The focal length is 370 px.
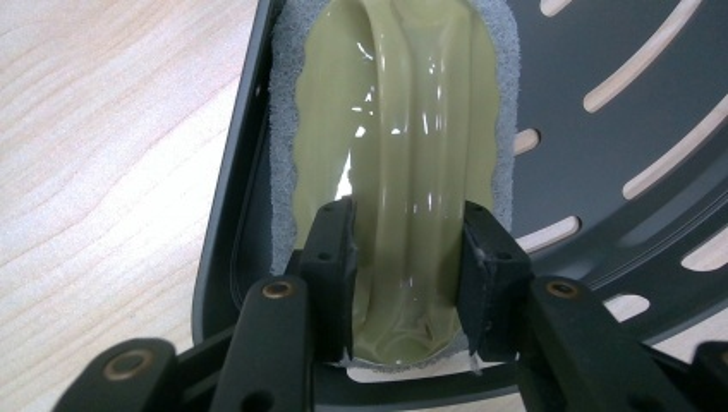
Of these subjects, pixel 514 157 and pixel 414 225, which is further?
pixel 514 157

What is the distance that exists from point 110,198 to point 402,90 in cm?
11.6

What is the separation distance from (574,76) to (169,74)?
5.95 inches

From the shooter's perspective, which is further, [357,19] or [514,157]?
[514,157]

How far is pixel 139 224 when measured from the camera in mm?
138

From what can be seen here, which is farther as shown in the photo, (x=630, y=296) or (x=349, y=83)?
(x=630, y=296)

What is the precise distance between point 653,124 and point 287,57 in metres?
0.15

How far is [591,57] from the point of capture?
0.470 ft

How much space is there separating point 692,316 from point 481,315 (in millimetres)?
94

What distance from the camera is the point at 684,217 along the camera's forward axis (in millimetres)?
155

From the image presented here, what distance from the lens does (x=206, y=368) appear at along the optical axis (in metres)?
0.07

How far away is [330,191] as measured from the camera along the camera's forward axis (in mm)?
97

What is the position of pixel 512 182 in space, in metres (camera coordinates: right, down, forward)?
(0.059, -0.009, 0.147)

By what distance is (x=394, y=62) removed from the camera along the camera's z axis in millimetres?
85

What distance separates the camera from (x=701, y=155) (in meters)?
0.15

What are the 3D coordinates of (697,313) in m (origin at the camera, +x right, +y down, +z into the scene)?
(0.109, 0.035, 0.121)

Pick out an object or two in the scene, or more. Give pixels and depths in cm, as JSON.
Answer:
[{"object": "scrubber", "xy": [404, 129], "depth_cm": 8.7}]

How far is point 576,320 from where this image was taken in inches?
2.43
